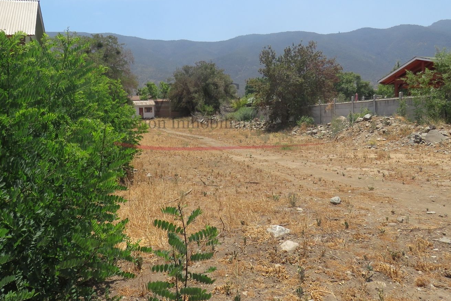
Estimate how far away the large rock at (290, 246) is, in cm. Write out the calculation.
Endpoints: (279, 244), (296, 249)
True span ≈ 24.3 cm
Span in the image = √((296 - 279)² + (249 - 244)²) = 18 px
Focal length ≈ 380 px
Distance from the camera = focal length · true span / span in the image = 380 · 24.3 / 18 = 513.0 cm
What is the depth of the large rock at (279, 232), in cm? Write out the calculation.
Endpoints: (268, 226), (288, 234)
True span ≈ 31.8 cm
Span in the image = √((288 - 268)² + (234 - 226)²) = 22 px
Distance from the camera = focal length · true span / span in the image = 380 · 31.8 / 22 = 549.3 cm
